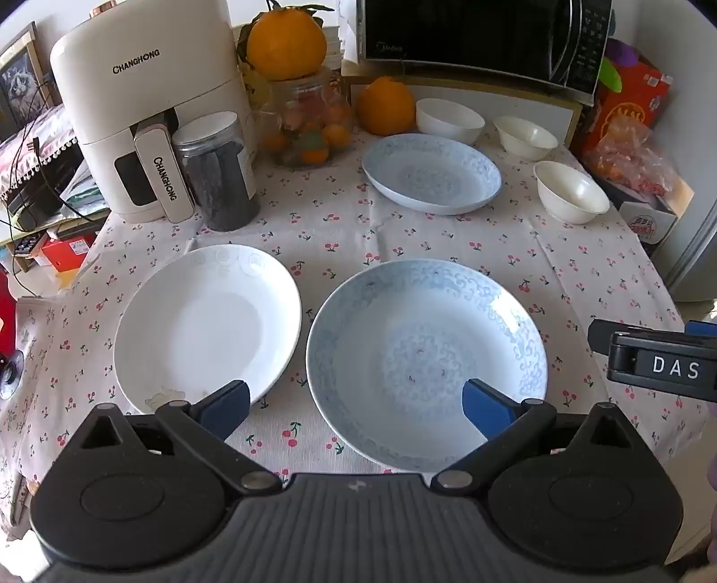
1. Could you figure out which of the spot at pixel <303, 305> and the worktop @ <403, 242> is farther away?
worktop @ <403, 242>
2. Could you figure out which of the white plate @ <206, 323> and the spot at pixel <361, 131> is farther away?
spot at pixel <361, 131>
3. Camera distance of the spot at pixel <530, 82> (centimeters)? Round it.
50
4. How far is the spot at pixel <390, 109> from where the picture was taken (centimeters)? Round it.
43
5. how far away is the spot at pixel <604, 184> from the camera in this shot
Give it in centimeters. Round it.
58
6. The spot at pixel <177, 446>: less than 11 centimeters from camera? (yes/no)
yes
